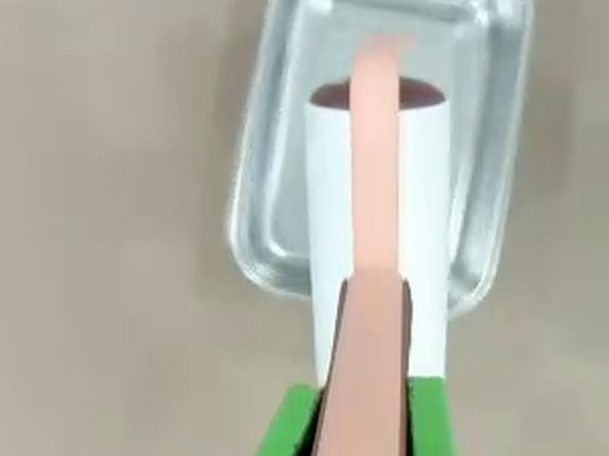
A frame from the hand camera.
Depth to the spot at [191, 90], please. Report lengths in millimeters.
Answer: about 403 mm
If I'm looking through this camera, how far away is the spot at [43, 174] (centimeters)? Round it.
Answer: about 41 cm
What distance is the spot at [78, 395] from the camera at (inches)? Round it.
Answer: about 16 in
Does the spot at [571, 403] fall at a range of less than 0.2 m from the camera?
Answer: nope
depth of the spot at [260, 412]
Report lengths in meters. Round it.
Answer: about 0.41 m
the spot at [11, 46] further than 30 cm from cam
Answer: yep
